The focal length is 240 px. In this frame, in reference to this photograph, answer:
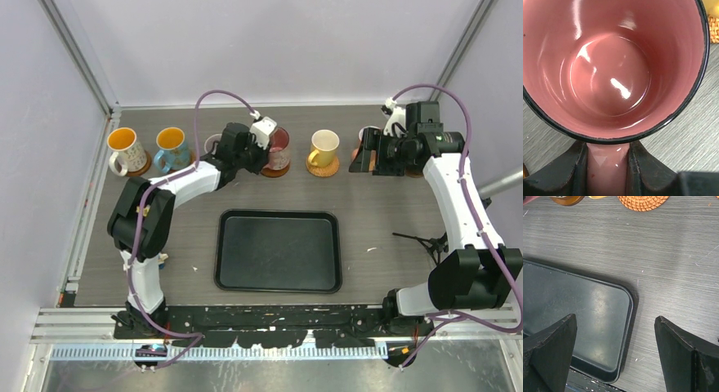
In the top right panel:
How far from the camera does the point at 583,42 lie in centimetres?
14.7

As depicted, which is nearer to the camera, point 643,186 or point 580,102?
point 643,186

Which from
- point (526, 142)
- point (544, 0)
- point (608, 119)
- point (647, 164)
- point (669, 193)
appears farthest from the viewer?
point (526, 142)

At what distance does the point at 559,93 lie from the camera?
133mm

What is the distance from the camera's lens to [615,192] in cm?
11.0

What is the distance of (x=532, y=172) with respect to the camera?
8.94 inches

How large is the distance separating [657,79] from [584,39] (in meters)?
0.051

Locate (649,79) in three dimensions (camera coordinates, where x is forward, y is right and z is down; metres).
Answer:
(0.150, 0.018, -0.011)

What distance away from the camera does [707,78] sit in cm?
24.9

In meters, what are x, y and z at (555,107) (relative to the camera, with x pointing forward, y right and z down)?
(0.115, -0.032, 0.005)

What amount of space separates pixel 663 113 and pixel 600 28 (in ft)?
0.233

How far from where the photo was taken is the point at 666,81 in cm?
13.2

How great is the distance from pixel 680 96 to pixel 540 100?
62 mm

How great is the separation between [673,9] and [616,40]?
4.5 centimetres

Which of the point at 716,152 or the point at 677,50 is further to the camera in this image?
the point at 716,152

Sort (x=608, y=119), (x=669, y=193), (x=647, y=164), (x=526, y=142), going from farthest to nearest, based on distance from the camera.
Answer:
(x=526, y=142) > (x=608, y=119) > (x=647, y=164) > (x=669, y=193)

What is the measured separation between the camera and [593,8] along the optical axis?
0.134m

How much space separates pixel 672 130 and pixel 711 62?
0.276 feet

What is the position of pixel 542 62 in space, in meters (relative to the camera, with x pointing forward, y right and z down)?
(0.122, -0.041, -0.018)

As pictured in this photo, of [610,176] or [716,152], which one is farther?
[716,152]

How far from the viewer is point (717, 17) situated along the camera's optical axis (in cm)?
23.1

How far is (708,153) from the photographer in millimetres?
234

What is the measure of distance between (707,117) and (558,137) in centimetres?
15.1
